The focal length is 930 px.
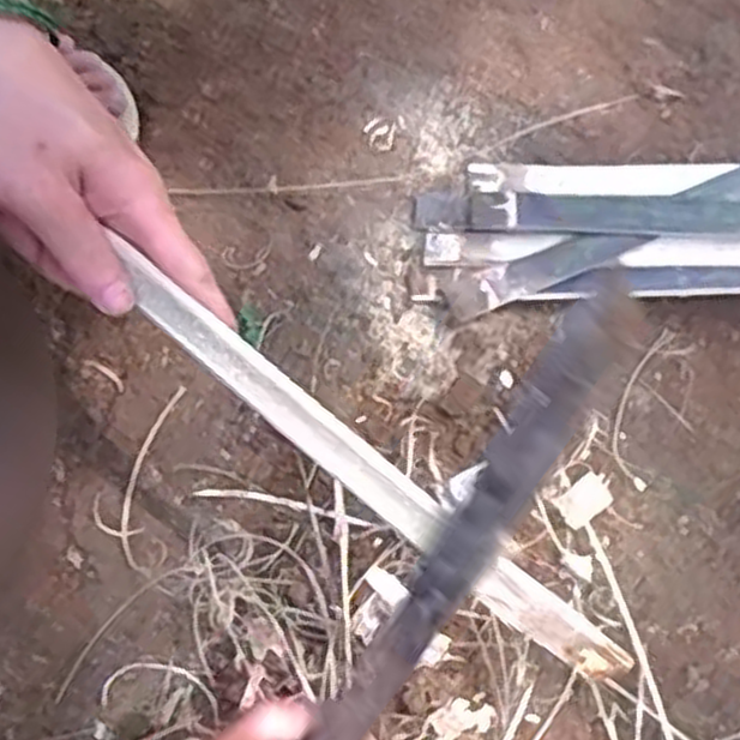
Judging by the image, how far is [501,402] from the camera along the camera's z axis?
699mm

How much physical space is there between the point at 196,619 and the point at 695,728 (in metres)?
0.360

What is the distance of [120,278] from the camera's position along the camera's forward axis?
1.321ft

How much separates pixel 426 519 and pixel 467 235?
0.345 m

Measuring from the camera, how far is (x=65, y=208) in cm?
37.8

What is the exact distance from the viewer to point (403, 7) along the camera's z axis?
79.9cm

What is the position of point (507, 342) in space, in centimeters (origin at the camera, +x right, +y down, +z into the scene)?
(10.5, -2.1, 71.3)

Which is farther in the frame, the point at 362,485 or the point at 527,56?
the point at 527,56

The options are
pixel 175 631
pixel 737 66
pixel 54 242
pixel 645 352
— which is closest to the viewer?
pixel 54 242

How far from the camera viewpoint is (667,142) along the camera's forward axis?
30.28 inches

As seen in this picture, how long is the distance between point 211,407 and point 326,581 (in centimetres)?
15.2

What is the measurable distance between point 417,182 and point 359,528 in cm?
27.5

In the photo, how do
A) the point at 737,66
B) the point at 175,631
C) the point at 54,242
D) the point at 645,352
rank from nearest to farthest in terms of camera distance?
the point at 54,242 → the point at 175,631 → the point at 645,352 → the point at 737,66

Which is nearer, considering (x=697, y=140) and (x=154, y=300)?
(x=154, y=300)

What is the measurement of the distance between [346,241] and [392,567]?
0.249 metres

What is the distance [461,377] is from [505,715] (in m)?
0.244

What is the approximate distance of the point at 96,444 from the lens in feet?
2.196

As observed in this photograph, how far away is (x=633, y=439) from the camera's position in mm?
708

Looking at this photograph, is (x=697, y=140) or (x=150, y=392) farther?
(x=697, y=140)

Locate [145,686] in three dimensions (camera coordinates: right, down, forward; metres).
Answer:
(-0.156, 0.220, 0.628)

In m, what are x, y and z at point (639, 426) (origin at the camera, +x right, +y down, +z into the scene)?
(0.204, 0.043, 0.712)

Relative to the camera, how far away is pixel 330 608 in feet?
2.116

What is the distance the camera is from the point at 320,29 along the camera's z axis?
2.572ft
